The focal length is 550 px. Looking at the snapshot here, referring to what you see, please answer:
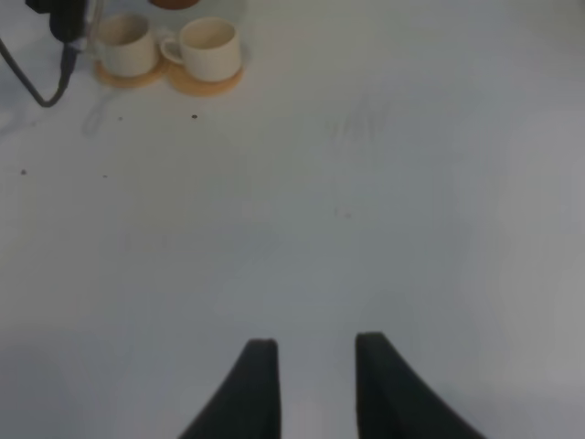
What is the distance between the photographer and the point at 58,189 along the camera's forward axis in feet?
1.489

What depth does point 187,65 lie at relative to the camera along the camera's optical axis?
52.0cm

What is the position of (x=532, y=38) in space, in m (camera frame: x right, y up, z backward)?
(0.247, 0.188, -0.567)

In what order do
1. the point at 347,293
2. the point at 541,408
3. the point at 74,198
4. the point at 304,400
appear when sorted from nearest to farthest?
the point at 541,408, the point at 304,400, the point at 347,293, the point at 74,198

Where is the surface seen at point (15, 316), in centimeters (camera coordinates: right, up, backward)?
(-18.9, -6.5, -38.3)

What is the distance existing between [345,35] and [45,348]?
1.355 feet

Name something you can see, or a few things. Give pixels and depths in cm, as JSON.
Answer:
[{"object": "white table", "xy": [384, 230], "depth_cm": 42.1}]

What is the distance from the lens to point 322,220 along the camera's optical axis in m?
0.428

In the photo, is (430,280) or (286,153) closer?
(430,280)

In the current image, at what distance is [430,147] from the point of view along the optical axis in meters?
0.474

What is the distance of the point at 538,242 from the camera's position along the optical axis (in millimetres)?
411

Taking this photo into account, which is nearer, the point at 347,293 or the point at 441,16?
the point at 347,293

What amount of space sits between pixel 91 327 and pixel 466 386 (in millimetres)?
248

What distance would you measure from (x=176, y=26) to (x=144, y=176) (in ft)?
0.707

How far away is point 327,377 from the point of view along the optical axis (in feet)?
1.148

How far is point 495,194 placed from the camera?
1.444 feet

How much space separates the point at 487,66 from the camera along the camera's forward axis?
0.541 m

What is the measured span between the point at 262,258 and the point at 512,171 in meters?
0.219
